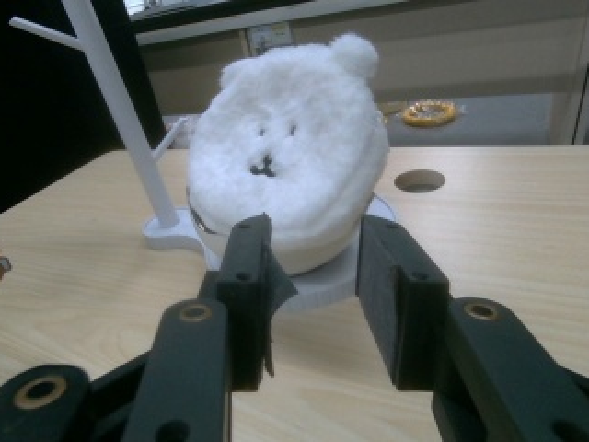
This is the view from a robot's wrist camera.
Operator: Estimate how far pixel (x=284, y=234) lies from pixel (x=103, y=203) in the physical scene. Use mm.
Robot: ~383 millimetres
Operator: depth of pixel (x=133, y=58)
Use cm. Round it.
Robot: About 129 centimetres from the camera.
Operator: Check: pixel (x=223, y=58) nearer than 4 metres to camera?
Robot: Yes
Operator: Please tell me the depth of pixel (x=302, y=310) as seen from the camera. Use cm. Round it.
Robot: That's 29 centimetres.
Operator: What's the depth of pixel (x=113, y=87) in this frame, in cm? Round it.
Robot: Pixel (x=113, y=87) sits about 33 centimetres away.
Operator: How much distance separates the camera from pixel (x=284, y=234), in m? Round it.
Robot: It's roughly 0.22 metres from the lens.
